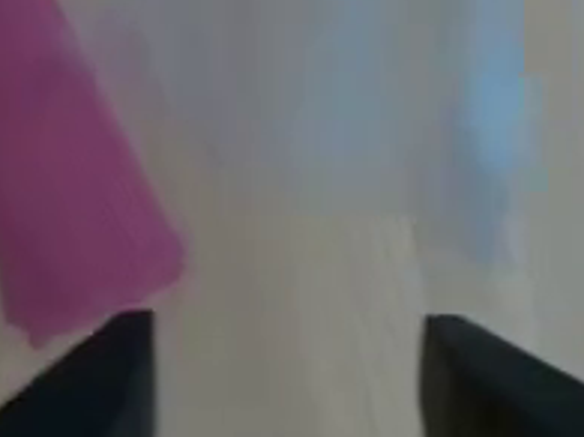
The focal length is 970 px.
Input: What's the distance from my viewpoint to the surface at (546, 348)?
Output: 13.6 in.
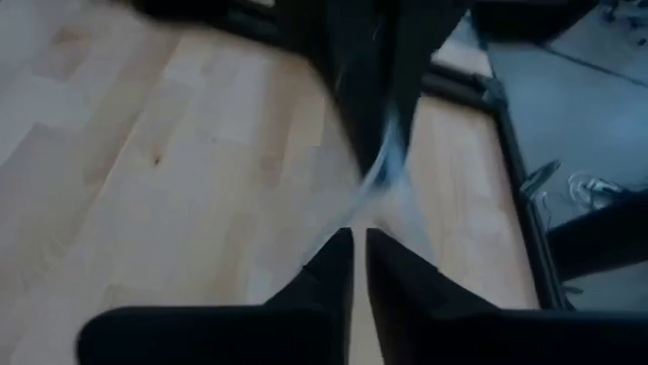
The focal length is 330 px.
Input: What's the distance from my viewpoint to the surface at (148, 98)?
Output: 15.4 in.
